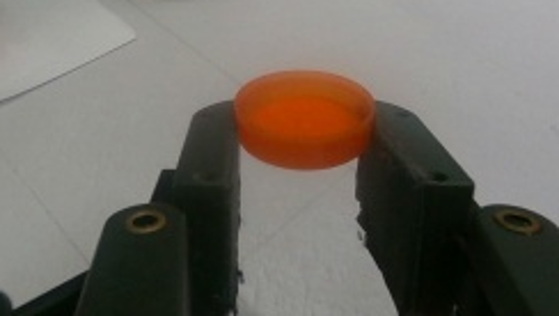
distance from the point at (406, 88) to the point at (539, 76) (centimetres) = 7
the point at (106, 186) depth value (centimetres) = 17
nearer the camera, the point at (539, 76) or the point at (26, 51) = point at (26, 51)
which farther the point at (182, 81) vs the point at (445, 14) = point at (445, 14)
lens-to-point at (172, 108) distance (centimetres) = 20
